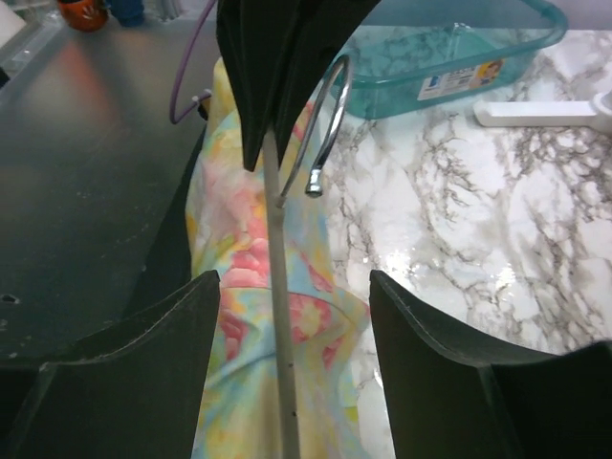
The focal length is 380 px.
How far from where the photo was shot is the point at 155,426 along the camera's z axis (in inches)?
3.47

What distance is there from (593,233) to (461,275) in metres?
0.167

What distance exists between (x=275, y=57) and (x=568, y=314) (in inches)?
15.00

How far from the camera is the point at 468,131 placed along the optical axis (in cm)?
52.4

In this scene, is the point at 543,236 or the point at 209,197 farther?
the point at 543,236

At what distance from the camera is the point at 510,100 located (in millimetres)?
557

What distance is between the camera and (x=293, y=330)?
0.694 feet

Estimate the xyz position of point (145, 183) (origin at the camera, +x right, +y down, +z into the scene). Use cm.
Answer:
(-21.6, -6.4, 49.5)

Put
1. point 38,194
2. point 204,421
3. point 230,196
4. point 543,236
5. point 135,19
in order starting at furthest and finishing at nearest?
point 135,19
point 38,194
point 543,236
point 230,196
point 204,421

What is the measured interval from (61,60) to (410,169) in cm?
65.5

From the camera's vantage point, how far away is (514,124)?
520 mm

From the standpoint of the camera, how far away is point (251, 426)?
0.185 metres

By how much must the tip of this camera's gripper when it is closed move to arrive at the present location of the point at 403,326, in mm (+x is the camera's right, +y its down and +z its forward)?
(31, 5, -52)

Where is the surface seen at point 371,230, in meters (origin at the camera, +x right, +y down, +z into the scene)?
(0.073, -0.001, 0.438)

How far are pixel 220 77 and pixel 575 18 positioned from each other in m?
0.719

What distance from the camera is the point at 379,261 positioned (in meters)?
0.415

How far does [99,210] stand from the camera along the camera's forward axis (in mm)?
472

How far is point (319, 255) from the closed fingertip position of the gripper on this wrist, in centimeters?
10.9

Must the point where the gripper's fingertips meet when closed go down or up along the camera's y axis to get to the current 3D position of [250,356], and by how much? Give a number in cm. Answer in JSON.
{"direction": "down", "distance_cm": 4.6}

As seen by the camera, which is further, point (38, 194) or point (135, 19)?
point (135, 19)

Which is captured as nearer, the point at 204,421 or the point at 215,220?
the point at 204,421

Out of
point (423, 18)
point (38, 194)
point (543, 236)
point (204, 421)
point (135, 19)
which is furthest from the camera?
point (135, 19)

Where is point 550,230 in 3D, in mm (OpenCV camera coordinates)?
(277, -1, 426)

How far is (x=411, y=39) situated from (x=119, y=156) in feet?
1.725

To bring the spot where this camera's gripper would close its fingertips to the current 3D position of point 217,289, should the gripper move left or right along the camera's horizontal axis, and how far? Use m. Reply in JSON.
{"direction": "left", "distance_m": 0.030}

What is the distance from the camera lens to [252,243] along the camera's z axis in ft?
0.716

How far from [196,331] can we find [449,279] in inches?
13.21
